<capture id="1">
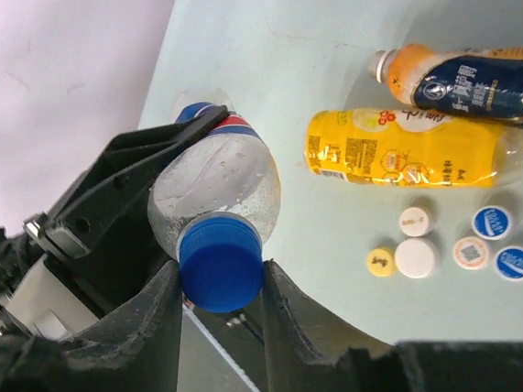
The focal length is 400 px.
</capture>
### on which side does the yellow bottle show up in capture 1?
right

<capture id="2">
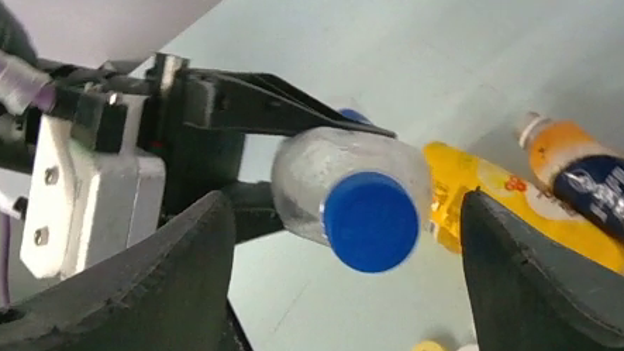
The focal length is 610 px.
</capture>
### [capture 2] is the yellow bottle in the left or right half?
right

